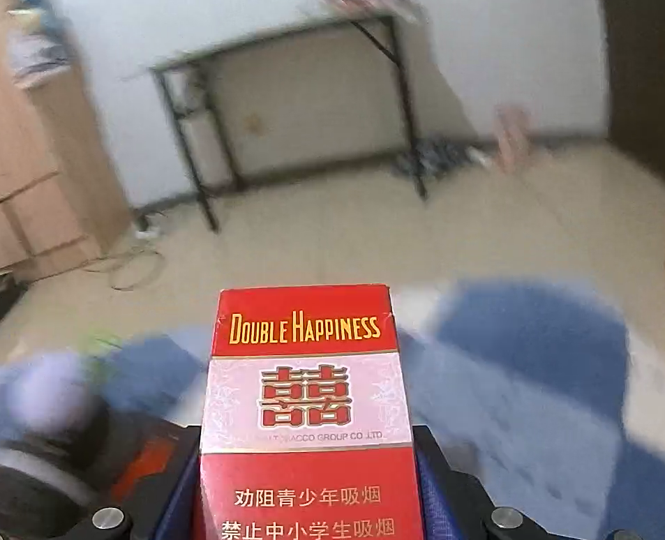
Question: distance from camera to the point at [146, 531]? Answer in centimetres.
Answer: The point at [146, 531] sits about 6.4 centimetres away.

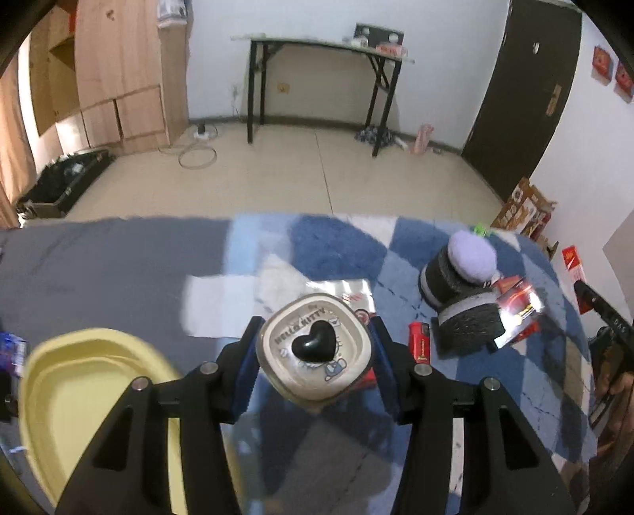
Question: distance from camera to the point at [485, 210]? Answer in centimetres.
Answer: The point at [485, 210] sits about 143.4 centimetres away.

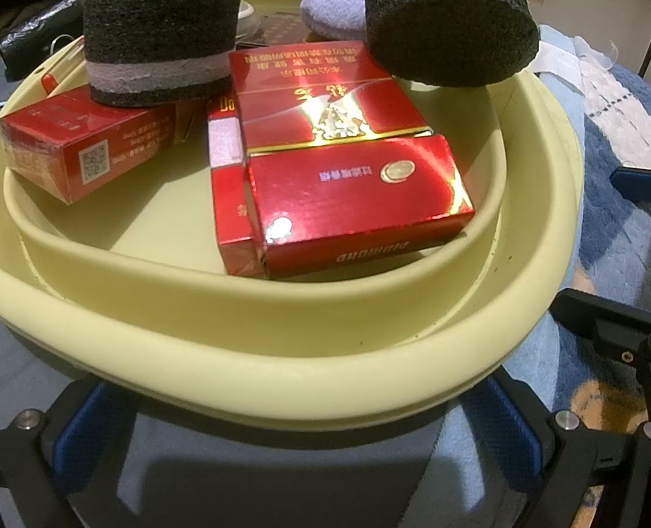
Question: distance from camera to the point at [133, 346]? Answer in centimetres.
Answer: The point at [133, 346] sits about 6.9 centimetres away.

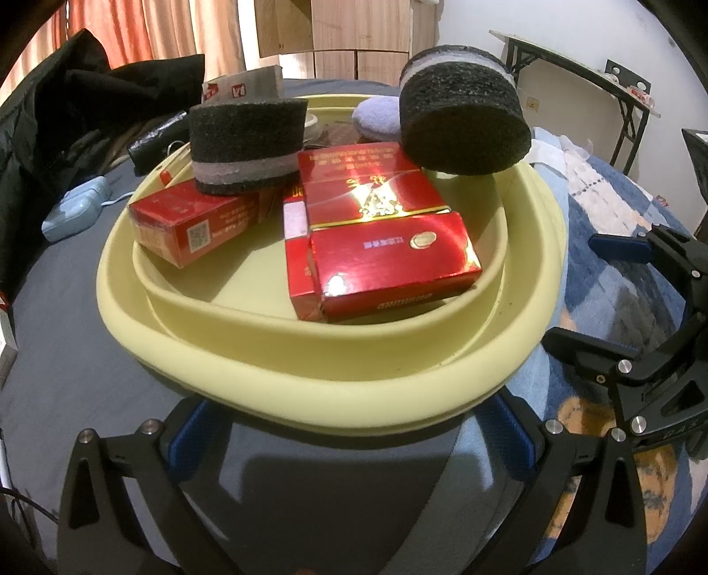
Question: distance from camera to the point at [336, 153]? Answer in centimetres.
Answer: The point at [336, 153] sits about 12.5 centimetres away.

